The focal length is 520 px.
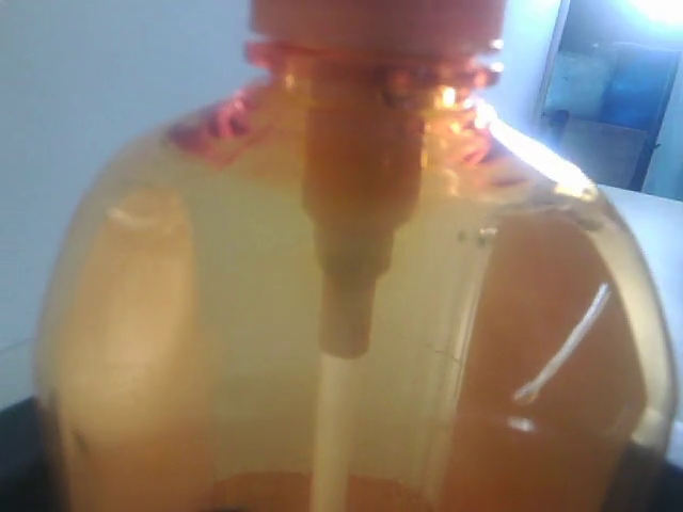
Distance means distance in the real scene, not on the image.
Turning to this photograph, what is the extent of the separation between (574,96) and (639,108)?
0.374 m

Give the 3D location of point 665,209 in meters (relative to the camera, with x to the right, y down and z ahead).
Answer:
(0.874, -0.059, 1.423)

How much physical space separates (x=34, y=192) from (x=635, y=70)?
3.132m

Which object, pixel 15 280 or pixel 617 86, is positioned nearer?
pixel 15 280

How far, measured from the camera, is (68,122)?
0.444 m

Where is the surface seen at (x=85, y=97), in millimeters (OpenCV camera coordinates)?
(-216, -114, 452)

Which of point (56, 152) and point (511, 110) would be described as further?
point (511, 110)

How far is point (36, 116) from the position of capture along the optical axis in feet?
1.376

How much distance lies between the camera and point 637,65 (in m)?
2.828

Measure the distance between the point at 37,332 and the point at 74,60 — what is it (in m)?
0.241

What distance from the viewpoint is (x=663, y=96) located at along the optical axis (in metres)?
2.640

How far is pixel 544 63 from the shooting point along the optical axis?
6.191 ft

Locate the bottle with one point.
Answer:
[319,321]

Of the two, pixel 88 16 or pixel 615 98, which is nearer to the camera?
pixel 88 16

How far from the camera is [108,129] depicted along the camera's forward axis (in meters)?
0.480

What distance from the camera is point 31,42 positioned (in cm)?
39.9

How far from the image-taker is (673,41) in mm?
2679

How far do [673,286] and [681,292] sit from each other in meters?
0.024
